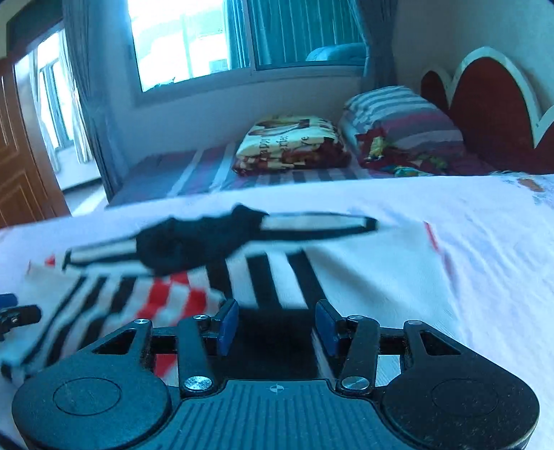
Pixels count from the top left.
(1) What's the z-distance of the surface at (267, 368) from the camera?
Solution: 14.8 cm
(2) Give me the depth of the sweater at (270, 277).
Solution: 22.2 cm
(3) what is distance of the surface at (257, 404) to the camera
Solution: 4.8 cm
